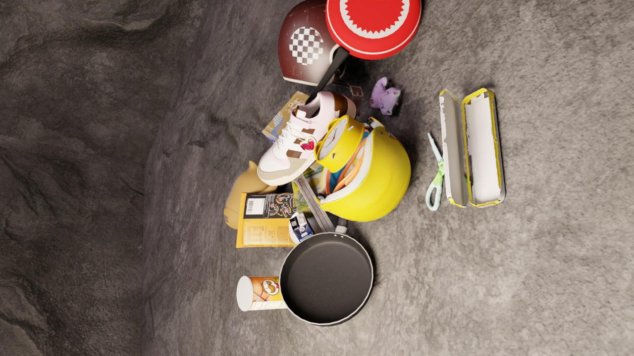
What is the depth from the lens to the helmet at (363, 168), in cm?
93.7
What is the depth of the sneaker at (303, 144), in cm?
102.5
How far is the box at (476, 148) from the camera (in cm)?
76.2
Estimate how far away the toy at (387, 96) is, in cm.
102.0
